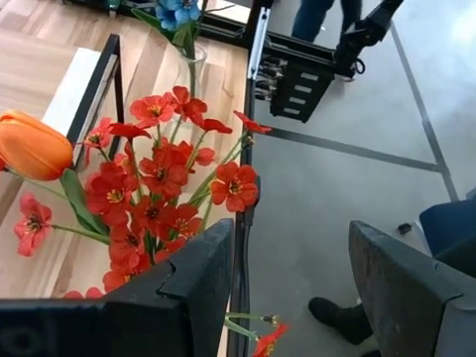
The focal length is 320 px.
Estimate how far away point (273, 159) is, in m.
1.690
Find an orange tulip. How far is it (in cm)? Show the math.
Pixel: (34, 149)
Endpoints: (14, 168), (42, 123)
Apparent size = √((42 − 14)² + (168 − 123)²) = 53 px
True size ≈ 3.0 cm
Depth = focal length × true size / apparent size = 320 × 3.0 / 53 = 18.1 cm
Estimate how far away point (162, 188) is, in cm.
23.4
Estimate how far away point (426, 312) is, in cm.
6.4
